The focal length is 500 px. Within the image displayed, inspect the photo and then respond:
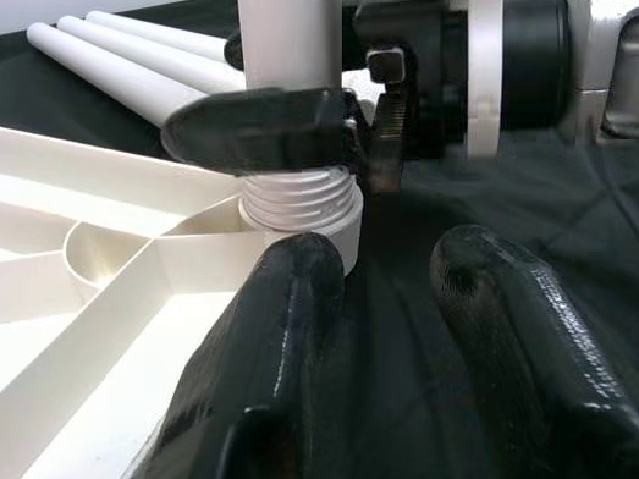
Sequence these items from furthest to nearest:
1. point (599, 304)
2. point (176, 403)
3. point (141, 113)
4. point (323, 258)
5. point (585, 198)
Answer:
point (141, 113) → point (585, 198) → point (599, 304) → point (323, 258) → point (176, 403)

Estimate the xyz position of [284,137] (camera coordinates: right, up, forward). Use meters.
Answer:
(-0.011, 0.032, 0.155)

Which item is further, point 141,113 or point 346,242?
point 141,113

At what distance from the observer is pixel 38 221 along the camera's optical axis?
22.6 centimetres

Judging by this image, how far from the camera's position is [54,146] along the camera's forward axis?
0.870ft

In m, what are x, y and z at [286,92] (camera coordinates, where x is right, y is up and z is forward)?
(-0.010, 0.048, 0.158)

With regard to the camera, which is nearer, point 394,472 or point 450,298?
point 450,298

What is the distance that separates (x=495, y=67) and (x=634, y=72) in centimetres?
4.1

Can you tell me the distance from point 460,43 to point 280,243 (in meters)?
0.097

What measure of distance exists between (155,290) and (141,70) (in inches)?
8.61

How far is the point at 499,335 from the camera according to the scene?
0.225ft

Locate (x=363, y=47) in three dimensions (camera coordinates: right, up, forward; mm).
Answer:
(15, 64, 160)

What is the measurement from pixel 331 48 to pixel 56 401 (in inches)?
5.46

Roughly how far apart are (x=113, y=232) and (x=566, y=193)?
228 millimetres

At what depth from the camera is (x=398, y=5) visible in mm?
149

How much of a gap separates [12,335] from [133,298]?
0.189ft

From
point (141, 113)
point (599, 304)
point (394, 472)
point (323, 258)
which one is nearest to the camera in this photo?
point (323, 258)

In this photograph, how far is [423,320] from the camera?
0.620ft

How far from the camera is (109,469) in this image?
14.3 cm

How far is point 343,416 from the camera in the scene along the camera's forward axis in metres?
0.160

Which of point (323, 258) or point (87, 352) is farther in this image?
point (87, 352)

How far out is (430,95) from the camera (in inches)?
6.17

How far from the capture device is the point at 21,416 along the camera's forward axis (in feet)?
0.466
